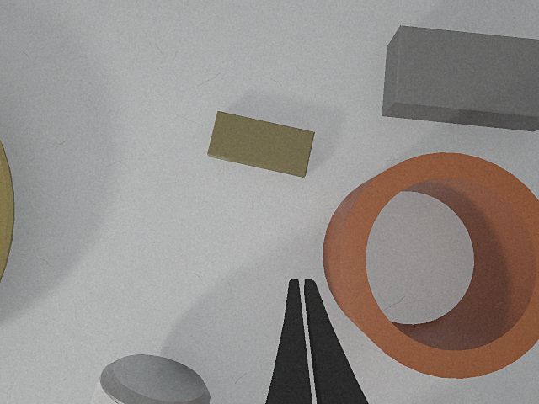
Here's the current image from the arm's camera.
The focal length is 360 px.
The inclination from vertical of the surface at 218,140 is 90°.
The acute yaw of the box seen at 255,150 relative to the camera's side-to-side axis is 12°.
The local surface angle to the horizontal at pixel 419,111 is 90°.
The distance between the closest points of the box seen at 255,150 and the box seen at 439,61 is 0.043m.
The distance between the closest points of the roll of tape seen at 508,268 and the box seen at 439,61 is 0.032m.
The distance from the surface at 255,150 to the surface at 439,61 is 0.110m.
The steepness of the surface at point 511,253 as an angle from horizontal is 90°.
